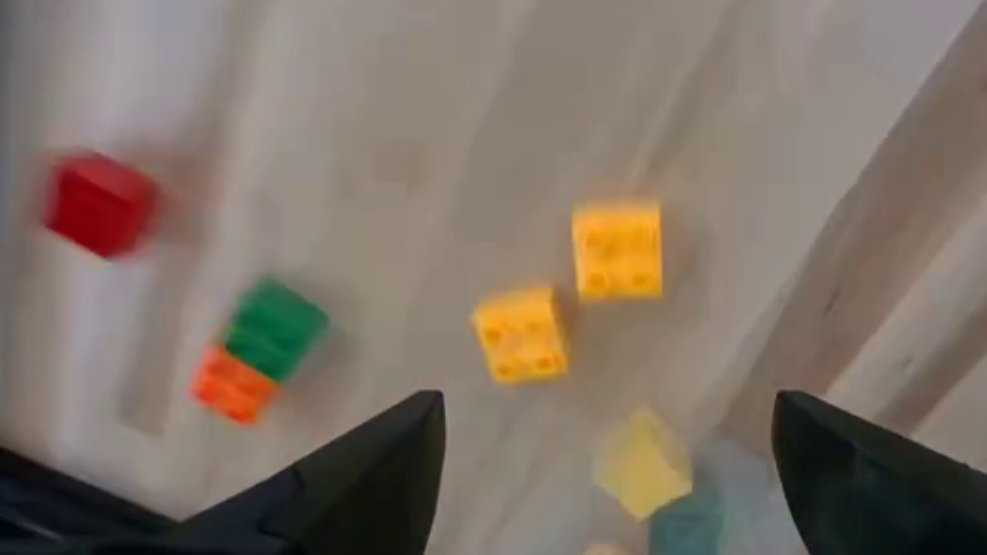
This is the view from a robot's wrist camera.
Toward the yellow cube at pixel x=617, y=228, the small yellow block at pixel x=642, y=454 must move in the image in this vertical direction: up.
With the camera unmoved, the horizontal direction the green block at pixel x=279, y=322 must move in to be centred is right.
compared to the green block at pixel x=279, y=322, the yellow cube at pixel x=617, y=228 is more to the right in this shot.
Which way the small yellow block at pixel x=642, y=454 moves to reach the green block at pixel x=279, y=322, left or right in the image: left.
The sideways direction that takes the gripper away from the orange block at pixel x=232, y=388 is right.
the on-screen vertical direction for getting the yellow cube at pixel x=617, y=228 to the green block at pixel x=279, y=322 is down
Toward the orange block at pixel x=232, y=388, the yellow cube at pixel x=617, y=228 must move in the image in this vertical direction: down.
